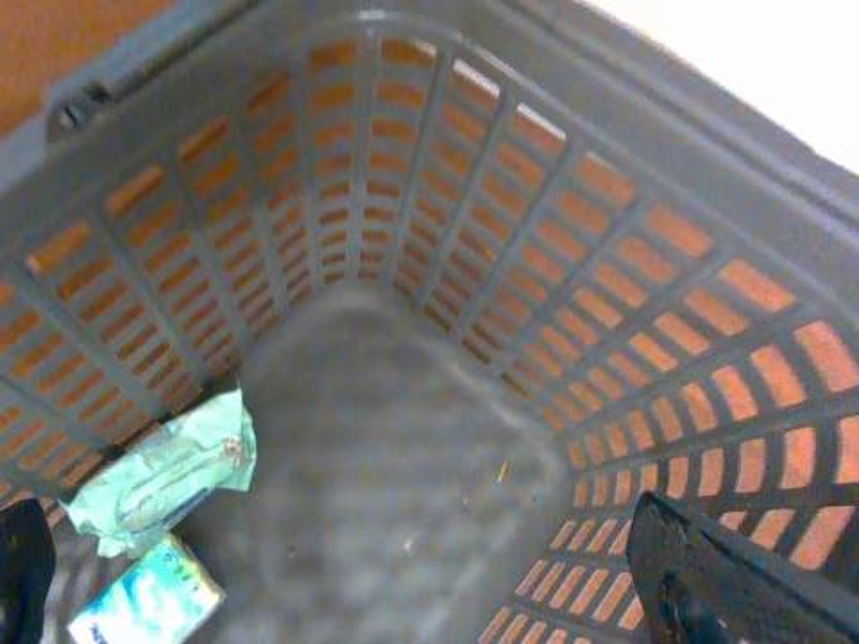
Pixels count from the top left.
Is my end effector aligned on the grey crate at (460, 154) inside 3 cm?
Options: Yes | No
No

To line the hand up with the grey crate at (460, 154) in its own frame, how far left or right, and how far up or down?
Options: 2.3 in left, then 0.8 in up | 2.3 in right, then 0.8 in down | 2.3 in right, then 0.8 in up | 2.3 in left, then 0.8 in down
2.3 in right, then 0.8 in up

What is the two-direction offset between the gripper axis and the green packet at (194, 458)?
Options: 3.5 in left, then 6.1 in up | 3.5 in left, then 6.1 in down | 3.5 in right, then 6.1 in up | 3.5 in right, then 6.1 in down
3.5 in left, then 6.1 in down

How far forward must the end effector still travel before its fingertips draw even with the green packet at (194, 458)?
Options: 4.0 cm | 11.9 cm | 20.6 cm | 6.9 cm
20.6 cm

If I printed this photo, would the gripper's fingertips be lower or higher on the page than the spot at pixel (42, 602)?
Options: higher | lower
higher

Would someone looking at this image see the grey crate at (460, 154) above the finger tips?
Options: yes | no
yes

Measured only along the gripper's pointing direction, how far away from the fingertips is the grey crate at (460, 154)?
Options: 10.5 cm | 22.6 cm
22.6 cm

